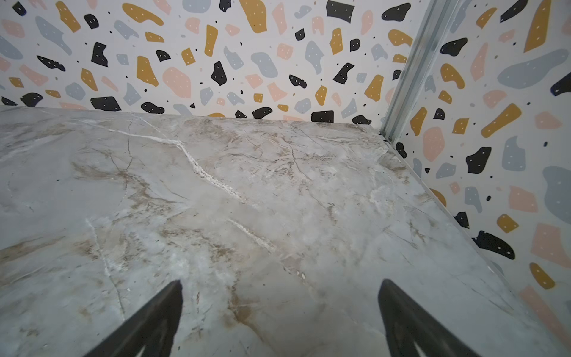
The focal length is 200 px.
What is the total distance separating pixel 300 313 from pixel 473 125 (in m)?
0.375

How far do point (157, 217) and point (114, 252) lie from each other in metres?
0.049

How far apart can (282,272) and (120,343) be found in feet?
0.501

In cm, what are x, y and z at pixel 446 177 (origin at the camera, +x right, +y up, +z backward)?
(29.8, -0.3, -36.1)

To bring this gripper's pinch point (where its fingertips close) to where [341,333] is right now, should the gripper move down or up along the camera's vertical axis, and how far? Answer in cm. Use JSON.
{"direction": "down", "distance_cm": 7.1}

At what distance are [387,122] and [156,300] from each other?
0.533m

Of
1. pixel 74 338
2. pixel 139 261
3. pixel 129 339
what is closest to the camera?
pixel 129 339

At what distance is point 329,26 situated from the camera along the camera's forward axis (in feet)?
1.254

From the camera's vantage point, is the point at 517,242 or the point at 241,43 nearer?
the point at 517,242

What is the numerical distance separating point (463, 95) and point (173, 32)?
52.9cm

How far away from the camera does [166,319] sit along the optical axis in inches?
3.16

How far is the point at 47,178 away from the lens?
269 mm

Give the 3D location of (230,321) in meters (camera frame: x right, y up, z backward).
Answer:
(-0.042, -0.112, -0.165)

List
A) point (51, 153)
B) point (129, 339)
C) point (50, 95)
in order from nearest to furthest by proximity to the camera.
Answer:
1. point (129, 339)
2. point (51, 153)
3. point (50, 95)

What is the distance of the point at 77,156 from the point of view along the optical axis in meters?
0.308

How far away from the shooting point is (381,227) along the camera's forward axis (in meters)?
0.252

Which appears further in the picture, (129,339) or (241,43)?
(241,43)

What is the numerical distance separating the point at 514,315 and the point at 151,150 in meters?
0.486

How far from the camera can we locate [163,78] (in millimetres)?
424

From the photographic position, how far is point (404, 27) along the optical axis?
386 mm

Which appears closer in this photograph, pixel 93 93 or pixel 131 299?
pixel 131 299

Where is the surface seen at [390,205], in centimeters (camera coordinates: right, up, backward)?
(15.4, -3.8, -28.1)

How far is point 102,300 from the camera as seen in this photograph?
16.9cm

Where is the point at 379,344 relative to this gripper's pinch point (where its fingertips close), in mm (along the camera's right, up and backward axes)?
(80, -76, -67)

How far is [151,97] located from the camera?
1.457ft

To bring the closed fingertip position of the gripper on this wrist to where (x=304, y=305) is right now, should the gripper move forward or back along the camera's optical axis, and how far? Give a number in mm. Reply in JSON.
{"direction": "forward", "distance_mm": 84}

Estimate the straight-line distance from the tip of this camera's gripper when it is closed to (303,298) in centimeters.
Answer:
10.5
